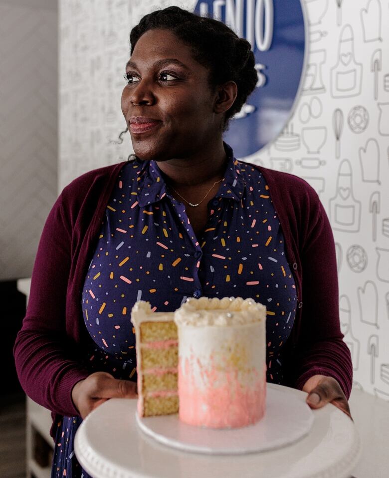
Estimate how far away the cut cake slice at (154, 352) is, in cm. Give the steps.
Edge pixels: (147, 302), (156, 416)
Actual size ≈ 15.2 cm
Apparent size = √((156 - 147)² + (416 - 302)²) = 114 px
Focal length ≈ 590 px
Depth = focal length × actual size / apparent size = 590 × 15.2 / 114 = 78.7 cm
